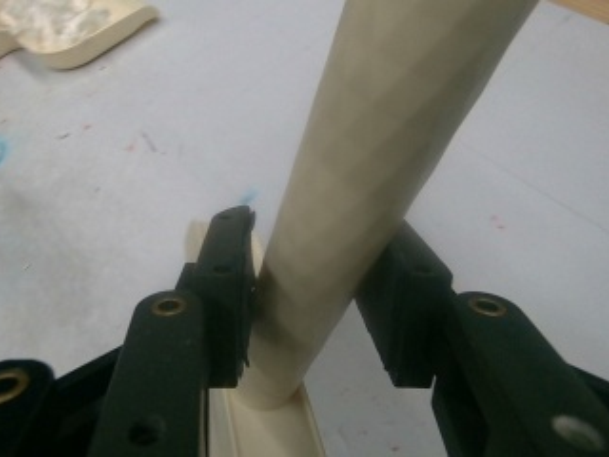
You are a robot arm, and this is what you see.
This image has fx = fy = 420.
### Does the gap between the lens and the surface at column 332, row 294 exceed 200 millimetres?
No.

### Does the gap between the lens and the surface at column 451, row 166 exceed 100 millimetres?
Yes.

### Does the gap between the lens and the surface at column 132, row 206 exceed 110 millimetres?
Yes.

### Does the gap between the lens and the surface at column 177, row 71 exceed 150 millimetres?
Yes.

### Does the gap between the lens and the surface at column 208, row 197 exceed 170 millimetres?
Yes.

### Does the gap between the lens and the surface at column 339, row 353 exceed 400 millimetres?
No.

